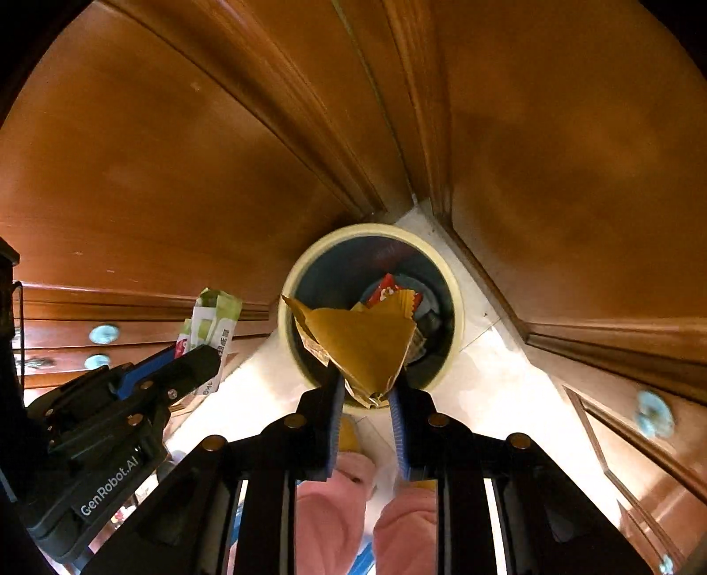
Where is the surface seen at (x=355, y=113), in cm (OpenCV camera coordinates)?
(-1.0, -22.0, 26.2)

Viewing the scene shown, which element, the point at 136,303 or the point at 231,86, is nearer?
the point at 231,86

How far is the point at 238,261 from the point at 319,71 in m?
0.284

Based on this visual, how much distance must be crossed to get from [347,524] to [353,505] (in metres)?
0.046

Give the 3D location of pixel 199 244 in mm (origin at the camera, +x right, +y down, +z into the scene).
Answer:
(-206, -74, 291)

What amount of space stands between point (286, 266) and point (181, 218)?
24.2 cm

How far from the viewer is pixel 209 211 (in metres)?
0.262

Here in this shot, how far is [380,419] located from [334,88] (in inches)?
22.49

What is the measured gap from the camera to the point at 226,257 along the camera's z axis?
34.8cm

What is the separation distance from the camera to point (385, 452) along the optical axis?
527mm

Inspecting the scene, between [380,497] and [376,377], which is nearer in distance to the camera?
[376,377]

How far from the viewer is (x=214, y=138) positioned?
0.188 meters

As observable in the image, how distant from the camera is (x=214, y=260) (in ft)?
1.099

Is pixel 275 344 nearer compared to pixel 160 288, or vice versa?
pixel 160 288

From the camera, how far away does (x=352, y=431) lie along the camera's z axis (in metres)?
0.553

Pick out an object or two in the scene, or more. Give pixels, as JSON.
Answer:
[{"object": "bin", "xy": [458, 310]}, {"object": "gold foil wrapper", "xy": [367, 341]}]

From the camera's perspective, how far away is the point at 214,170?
0.723 feet

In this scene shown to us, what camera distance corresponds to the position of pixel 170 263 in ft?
0.906
